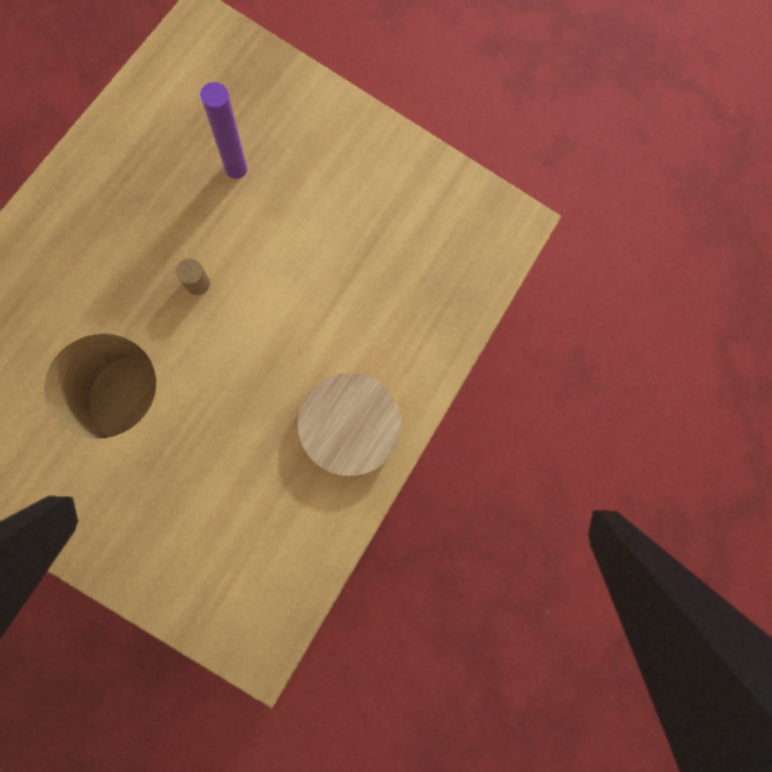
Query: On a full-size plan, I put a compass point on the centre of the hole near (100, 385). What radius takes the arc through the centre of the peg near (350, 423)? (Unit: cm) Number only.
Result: 7.1
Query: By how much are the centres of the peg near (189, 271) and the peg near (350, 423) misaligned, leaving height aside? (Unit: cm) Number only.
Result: 6.2
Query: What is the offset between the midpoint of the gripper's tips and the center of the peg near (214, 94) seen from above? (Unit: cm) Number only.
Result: 10.5
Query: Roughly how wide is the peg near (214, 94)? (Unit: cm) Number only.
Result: 0.7
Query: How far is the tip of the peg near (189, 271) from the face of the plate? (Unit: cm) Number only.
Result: 1.0
